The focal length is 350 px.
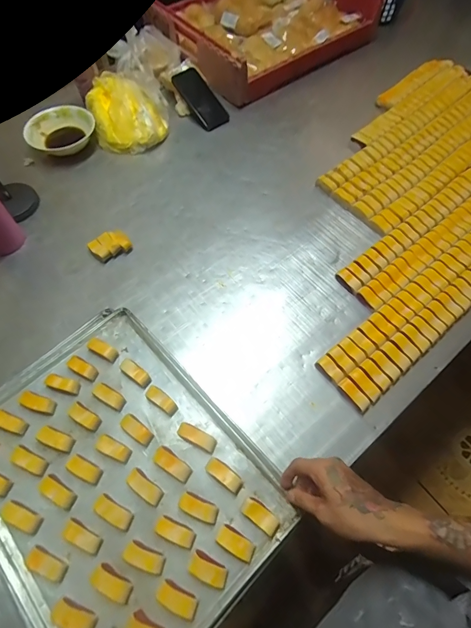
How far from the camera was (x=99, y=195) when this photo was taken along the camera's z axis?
2.625ft

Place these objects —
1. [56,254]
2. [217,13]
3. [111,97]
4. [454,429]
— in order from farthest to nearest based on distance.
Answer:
[454,429] → [217,13] → [111,97] → [56,254]

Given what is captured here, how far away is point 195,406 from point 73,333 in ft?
0.88

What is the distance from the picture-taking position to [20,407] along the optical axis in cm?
55.8

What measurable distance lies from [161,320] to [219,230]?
24.8 centimetres

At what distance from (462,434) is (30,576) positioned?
4.471 feet

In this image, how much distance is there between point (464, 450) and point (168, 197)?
1.30m

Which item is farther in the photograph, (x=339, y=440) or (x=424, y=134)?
(x=424, y=134)

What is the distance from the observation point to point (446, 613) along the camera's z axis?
0.32 meters

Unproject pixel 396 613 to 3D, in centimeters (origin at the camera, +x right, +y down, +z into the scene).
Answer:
(17.4, 32.2, 37.9)

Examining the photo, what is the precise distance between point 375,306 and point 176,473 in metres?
0.45

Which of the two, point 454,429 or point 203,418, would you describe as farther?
point 454,429

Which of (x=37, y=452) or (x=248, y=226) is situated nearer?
(x=37, y=452)

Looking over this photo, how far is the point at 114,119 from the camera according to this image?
84.5cm

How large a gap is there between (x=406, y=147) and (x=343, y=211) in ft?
0.78

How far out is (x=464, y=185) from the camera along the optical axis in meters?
0.78

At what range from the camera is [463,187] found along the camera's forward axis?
776mm

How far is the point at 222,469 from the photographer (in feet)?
1.67

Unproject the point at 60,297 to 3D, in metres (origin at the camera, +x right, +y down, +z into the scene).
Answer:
(-0.347, -0.033, 0.698)

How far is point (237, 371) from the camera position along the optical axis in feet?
2.08

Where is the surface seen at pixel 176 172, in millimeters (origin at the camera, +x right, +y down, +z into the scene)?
(-142, -343, 854)

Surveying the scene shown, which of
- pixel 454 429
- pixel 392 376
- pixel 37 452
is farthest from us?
pixel 454 429

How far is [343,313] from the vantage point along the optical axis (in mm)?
674
